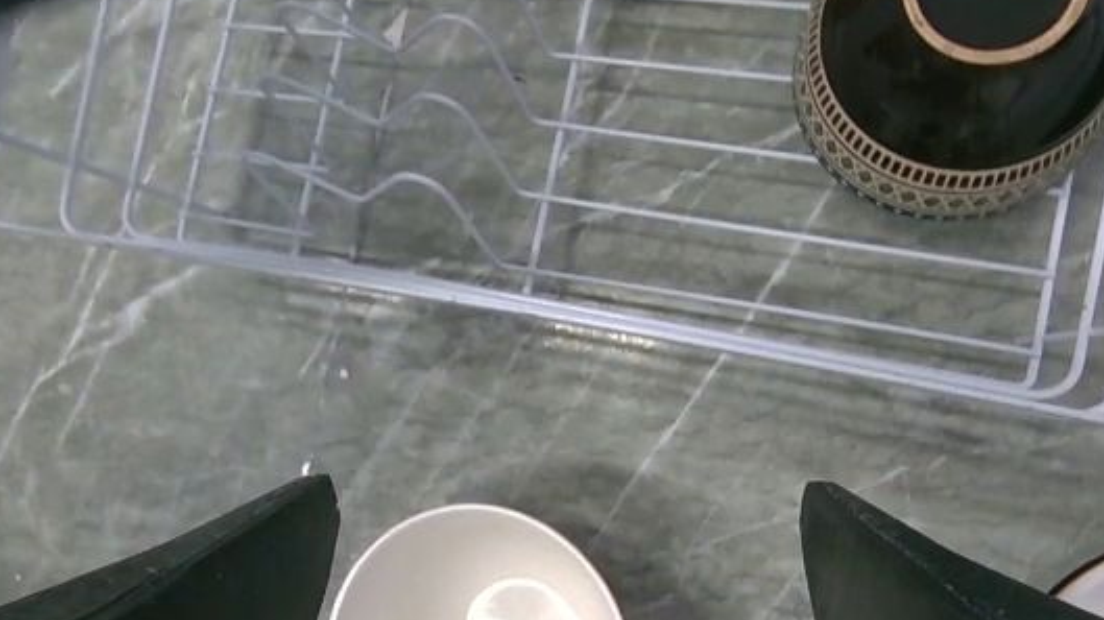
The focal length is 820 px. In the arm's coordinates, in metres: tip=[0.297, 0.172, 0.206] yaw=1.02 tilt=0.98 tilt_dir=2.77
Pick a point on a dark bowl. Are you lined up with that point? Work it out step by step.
Dark bowl: at (967, 42)
Going straight down, the gripper lands at: (702, 481)
Gap right in the image ≈ 0.091 m
Gap up in the image ≈ 0.133 m
Image right, in the arm's axes = (cos(yaw), sin(yaw)) = (cos(1.02), sin(1.02)) = (0.523, 0.852)
Image up, in the arm's axes = (-sin(yaw), cos(yaw)) = (-0.852, 0.523)
Move = gap right × image right + gap up × image up = 0.091 × (0.523, 0.852) + 0.133 × (-0.852, 0.523) = (-0.066, 0.147) m
New position = tip + move = (0.297, 0.172) + (-0.066, 0.147) = (0.231, 0.319) m
Length of the move = √((-0.066)² + 0.147²) = 0.161 m
Lined up (within 0.02 m)? 0.161 ≥ 0.02, so no
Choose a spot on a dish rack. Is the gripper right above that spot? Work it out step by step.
Dish rack: at (453, 105)
Going straight down, the gripper lands at: (702, 481)
Gap right in the image ≈ -0.111 m
Gap up in the image ≈ 0.169 m
Image right, in the arm's axes = (cos(yaw), sin(yaw)) = (cos(1.02), sin(1.02)) = (0.523, 0.852)
Image up, in the arm's axes = (-sin(yaw), cos(yaw)) = (-0.852, 0.523)
Move = gap right × image right + gap up × image up = -0.111 × (0.523, 0.852) + 0.169 × (-0.852, 0.523) = (-0.202, -0.006) m
New position = tip + move = (0.297, 0.172) + (-0.202, -0.006) = (0.095, 0.166) m
Length of the move = √((-0.202)² + (-0.006)²) = 0.202 m
Lined up (within 0.02 m)? 0.202 ≥ 0.02, so no
